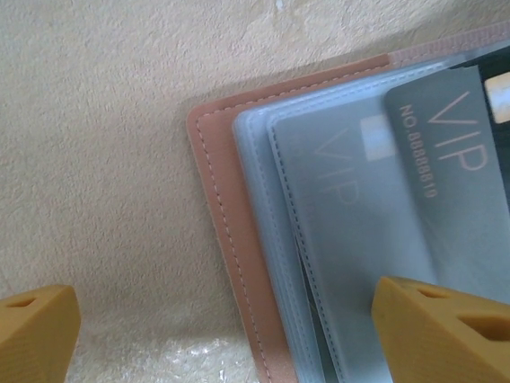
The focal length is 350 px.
**If a horizontal line sweeps up the photo from its bottom edge, which would it touch first, the wallet near (343, 173) or the grey VIP card near (436, 111)?**
the wallet

**Drawing a vertical divider line midway between the grey VIP card near (436, 111) and the wallet near (343, 173), which side of it is the grey VIP card near (436, 111) on, left or right?**
right

**If someone pokes the right side of the wallet near (343, 173) from the camera's perspective, does it slide farther or closer with respect to the grey VIP card near (436, 111)?**
farther

**Rotate this image 180 degrees: would the grey VIP card near (436, 111) then appear lower than the wallet near (343, 173)?**
yes

